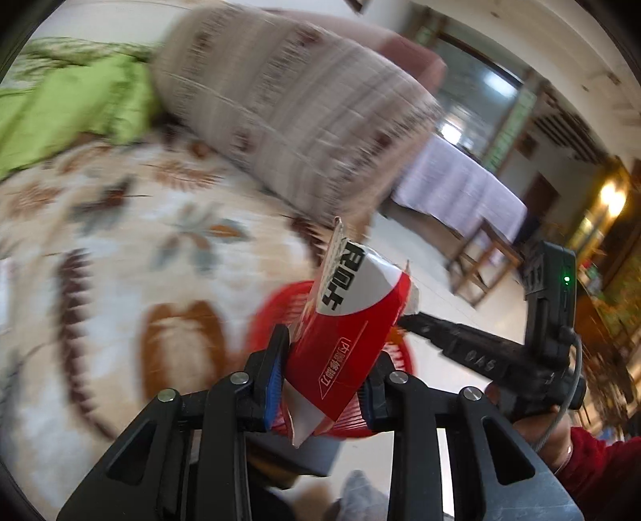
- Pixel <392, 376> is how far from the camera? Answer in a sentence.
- I'd say 78 millimeters.
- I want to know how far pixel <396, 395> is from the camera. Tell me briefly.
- Estimated at 72 millimeters.
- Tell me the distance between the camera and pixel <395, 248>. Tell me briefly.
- Around 1544 millimeters.
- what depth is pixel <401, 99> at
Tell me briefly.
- Somewhere near 309 millimeters.
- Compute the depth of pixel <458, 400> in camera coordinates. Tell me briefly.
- About 63 millimeters from the camera.
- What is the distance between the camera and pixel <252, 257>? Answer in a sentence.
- Pixel <252, 257> sits about 331 millimeters away.
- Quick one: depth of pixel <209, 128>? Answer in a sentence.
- The camera is 482 millimeters from pixel <209, 128>.
